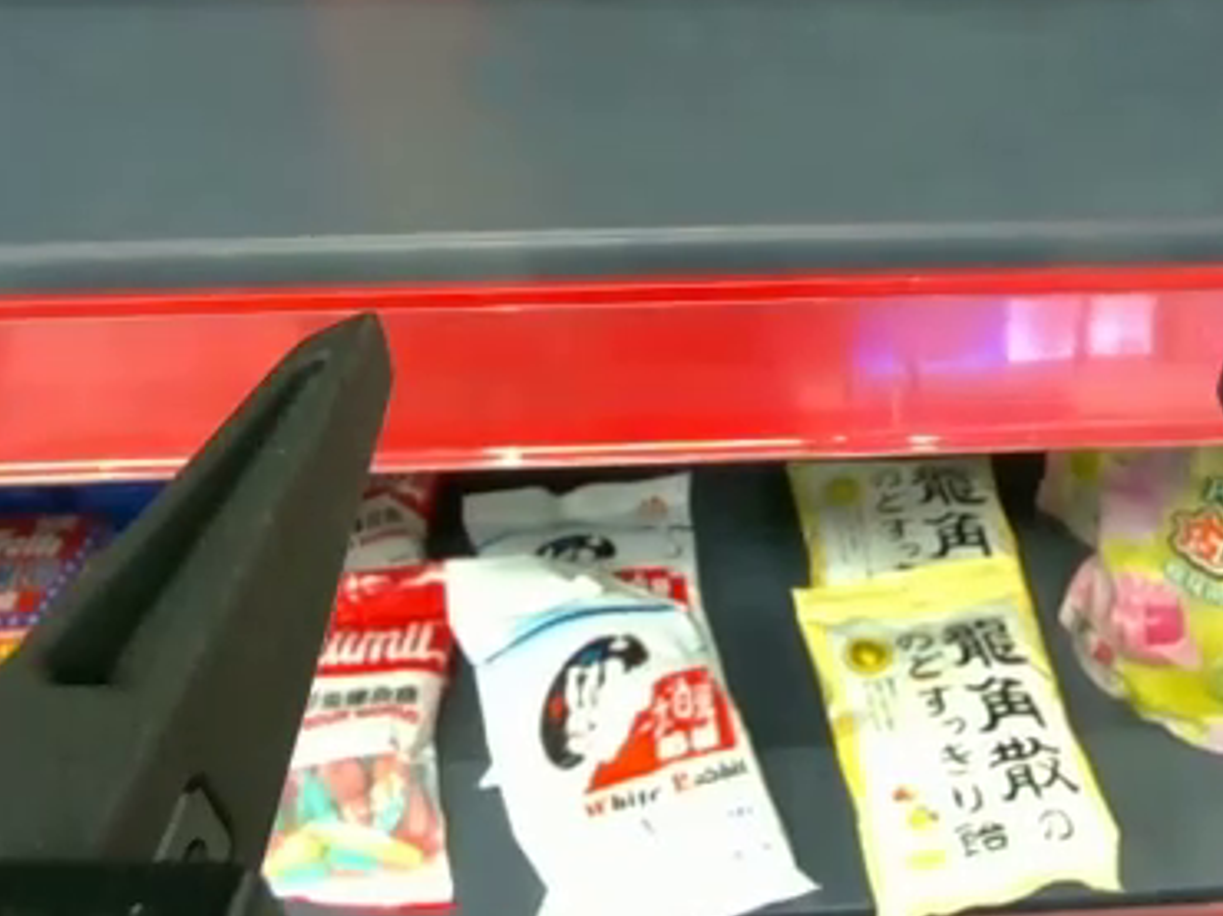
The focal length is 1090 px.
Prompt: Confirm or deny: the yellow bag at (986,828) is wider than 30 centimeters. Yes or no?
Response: no

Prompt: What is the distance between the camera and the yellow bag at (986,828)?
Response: About 50.8 centimeters from the camera.

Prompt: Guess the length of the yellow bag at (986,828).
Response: Estimated 17.5 centimeters.

